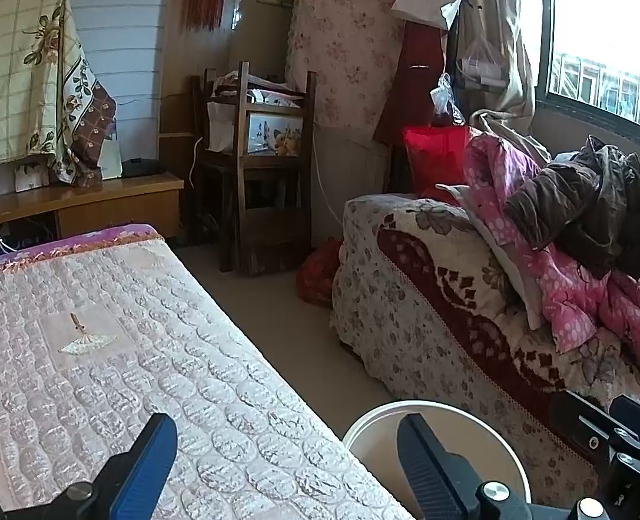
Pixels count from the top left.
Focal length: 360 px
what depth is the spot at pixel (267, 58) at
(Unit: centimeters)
around 174.7 cm

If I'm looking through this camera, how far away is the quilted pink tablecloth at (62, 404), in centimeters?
around 26.7 cm

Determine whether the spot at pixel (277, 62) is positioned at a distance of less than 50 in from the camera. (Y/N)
N

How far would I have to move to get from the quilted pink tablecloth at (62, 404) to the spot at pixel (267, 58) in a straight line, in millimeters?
around 1938 mm

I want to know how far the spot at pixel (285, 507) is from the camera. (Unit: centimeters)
around 22.3 cm

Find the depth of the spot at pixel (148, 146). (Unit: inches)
around 62.1 in

